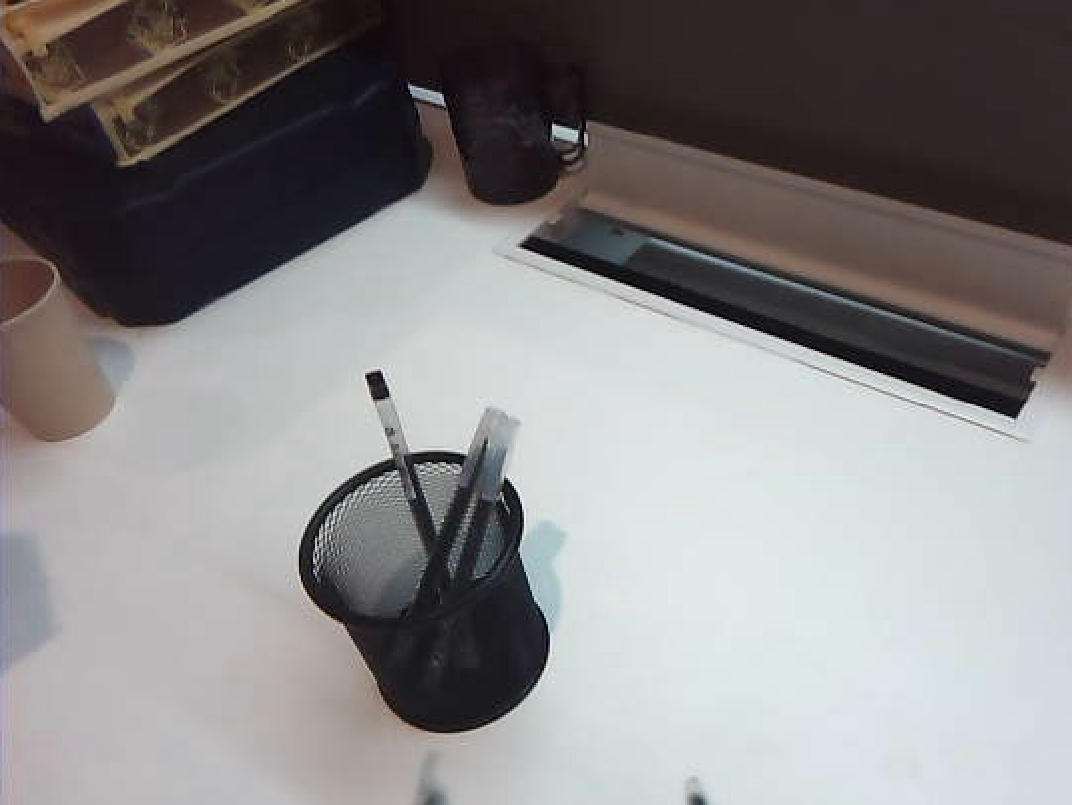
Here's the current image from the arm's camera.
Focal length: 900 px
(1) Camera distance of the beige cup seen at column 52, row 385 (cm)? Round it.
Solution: 53
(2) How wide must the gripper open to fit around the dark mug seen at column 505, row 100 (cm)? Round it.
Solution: 10
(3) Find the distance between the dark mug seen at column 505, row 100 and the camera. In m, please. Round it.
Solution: 0.66
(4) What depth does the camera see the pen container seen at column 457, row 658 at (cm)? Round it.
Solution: 38
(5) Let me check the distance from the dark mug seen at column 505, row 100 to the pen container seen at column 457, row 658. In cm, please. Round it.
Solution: 44
